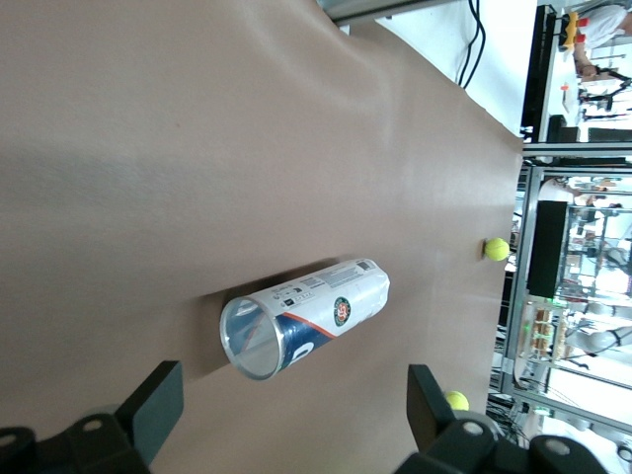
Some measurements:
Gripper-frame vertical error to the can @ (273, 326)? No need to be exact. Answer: down 3 cm
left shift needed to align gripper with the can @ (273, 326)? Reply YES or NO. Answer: YES
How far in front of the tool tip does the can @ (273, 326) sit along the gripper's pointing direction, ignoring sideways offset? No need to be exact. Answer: 17 cm
